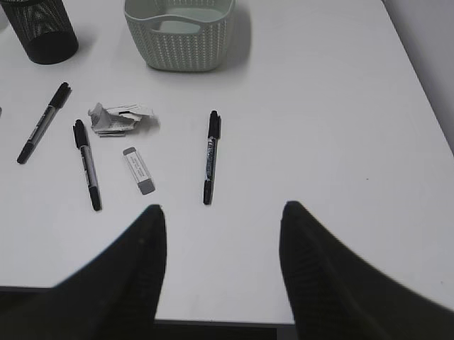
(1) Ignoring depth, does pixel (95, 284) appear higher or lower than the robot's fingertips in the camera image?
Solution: Lower.
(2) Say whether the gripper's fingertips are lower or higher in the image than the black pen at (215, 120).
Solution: Lower.
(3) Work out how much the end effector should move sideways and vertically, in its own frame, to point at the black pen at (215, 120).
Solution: 0.7cm left, 6.8cm down.
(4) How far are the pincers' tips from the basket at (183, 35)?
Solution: ~38.6cm.
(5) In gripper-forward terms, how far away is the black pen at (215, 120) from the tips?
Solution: ~32.7cm.
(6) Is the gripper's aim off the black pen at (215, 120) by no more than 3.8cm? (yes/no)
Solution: No.
